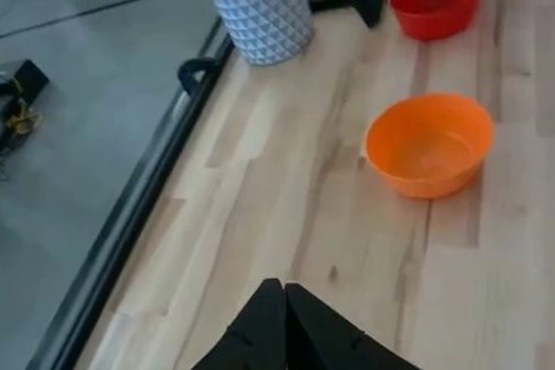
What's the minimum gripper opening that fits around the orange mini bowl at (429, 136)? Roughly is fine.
About 12 cm.

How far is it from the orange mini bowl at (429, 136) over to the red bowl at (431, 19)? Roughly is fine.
About 18 cm.

